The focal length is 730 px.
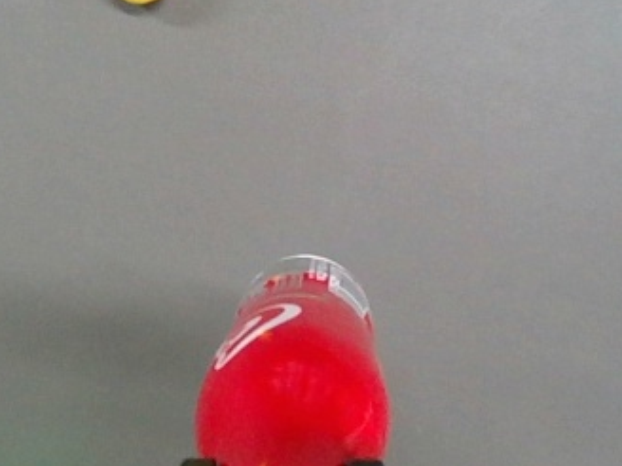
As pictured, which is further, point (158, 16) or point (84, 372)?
point (84, 372)

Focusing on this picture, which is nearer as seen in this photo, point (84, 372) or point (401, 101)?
point (401, 101)

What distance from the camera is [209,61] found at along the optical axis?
557mm

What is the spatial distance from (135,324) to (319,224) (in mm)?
172

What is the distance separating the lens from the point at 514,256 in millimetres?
581

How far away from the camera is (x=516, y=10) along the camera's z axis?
0.547 m

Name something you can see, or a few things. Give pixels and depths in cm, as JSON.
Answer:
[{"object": "coke bottle", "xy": [291, 402], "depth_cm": 15.3}]

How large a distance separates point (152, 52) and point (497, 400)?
39.3 centimetres

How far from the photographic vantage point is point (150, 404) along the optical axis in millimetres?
608

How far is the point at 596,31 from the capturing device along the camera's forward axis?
21.63 inches

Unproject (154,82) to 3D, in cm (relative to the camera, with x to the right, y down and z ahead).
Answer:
(-11.9, -11.5, 56.1)

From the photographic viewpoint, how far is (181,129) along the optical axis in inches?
22.33

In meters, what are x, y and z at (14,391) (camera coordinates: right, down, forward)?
(-0.248, 0.133, 0.608)

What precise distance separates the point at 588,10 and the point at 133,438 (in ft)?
1.636

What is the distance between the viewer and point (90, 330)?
597mm

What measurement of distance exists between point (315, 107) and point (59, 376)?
0.306m

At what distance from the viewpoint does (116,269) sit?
588 millimetres
